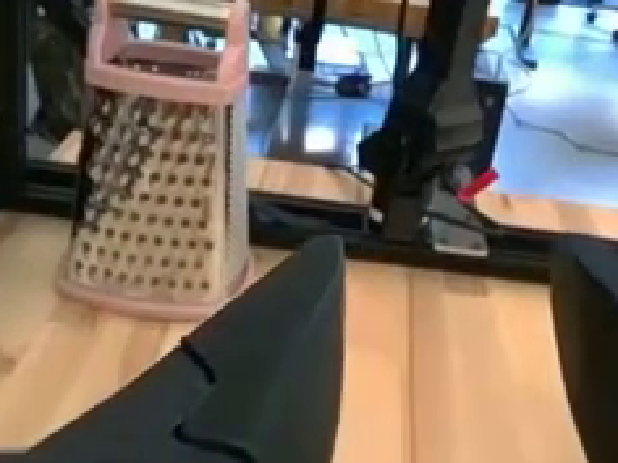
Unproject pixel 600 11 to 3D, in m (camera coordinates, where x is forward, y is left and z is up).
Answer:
(4.223, -1.515, 1.137)

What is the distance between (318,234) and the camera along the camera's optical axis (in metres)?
0.791

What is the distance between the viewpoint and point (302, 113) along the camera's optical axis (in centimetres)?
262.2

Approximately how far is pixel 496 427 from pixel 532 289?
202 mm

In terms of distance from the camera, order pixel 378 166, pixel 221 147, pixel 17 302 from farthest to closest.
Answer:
pixel 378 166 > pixel 17 302 > pixel 221 147

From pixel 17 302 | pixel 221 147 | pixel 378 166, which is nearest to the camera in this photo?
pixel 221 147

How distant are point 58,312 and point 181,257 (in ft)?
0.334

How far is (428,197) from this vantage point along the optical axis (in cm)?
79.4

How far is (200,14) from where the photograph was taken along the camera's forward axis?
2.032 feet

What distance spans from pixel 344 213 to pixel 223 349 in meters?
0.757

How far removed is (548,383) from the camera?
66.0 centimetres

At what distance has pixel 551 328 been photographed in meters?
0.725

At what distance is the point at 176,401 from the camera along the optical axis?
68 millimetres

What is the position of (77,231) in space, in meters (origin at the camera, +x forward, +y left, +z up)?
(0.675, 0.175, 0.002)

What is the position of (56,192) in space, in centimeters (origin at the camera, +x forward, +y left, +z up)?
(80.0, 22.7, 3.8)

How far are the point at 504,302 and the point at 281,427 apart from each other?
706 millimetres

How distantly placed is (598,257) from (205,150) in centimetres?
55.2

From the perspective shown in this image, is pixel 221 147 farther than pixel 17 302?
No

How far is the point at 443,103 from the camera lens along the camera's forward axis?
2.350 feet

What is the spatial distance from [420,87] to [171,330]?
11.21 inches

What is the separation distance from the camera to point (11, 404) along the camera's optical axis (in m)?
0.584
